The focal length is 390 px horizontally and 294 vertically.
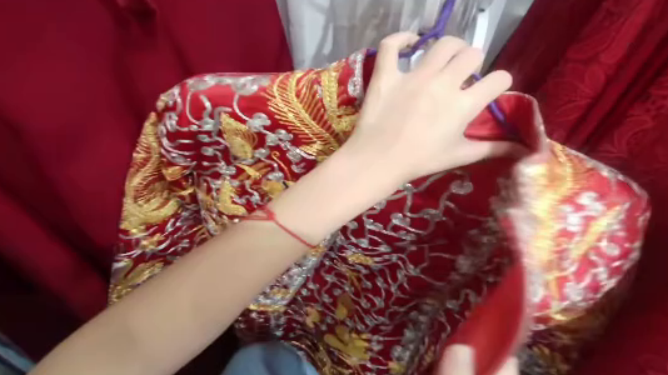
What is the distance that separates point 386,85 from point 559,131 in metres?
0.191

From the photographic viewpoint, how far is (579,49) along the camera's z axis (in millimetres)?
281

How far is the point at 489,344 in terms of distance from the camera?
8.32 inches

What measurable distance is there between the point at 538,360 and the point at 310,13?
2.233 ft

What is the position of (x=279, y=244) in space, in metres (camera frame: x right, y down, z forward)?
(-0.030, 0.043, 0.236)

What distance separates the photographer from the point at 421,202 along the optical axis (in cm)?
31.8

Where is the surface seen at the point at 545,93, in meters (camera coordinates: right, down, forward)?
(0.185, -0.110, 0.319)

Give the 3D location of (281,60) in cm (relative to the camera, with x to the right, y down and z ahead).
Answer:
(-6.6, -22.1, 51.6)

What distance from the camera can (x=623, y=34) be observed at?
0.248m

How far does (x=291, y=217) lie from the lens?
0.770 feet

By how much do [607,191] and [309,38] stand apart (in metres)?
0.451

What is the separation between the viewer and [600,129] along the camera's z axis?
294mm

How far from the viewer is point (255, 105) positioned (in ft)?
0.964

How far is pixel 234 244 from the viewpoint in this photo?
0.769ft

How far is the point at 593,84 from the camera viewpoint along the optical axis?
0.921 ft
